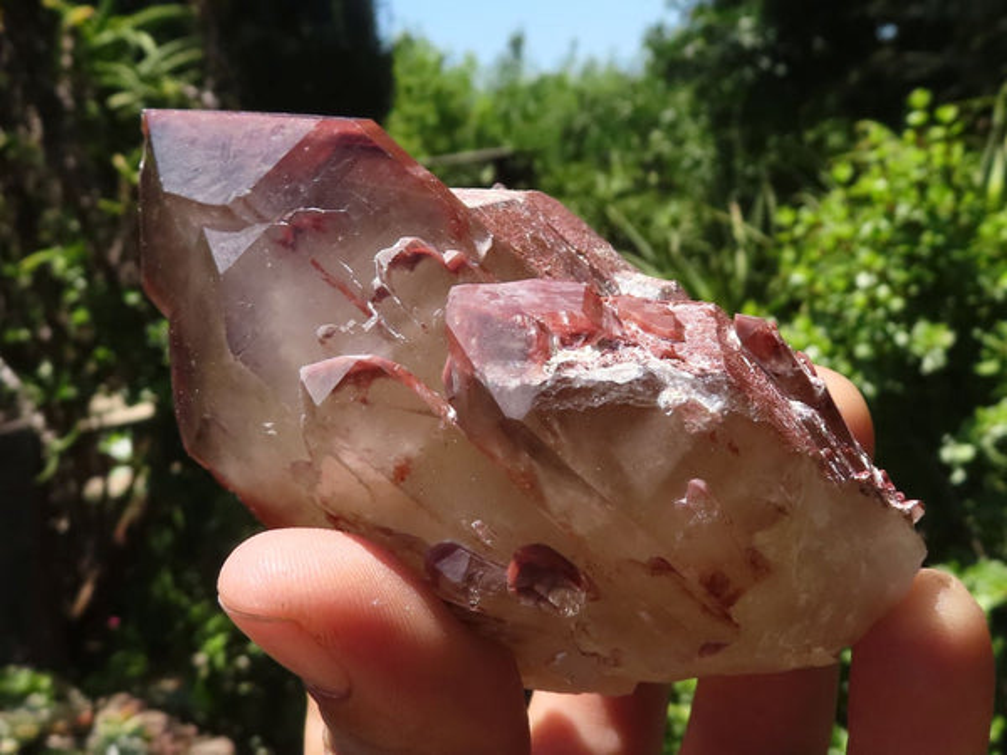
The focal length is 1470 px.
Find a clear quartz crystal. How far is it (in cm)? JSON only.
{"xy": [511, 406], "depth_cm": 16.0}
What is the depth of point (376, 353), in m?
0.174
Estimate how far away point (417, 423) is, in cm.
17.1
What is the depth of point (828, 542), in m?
0.171
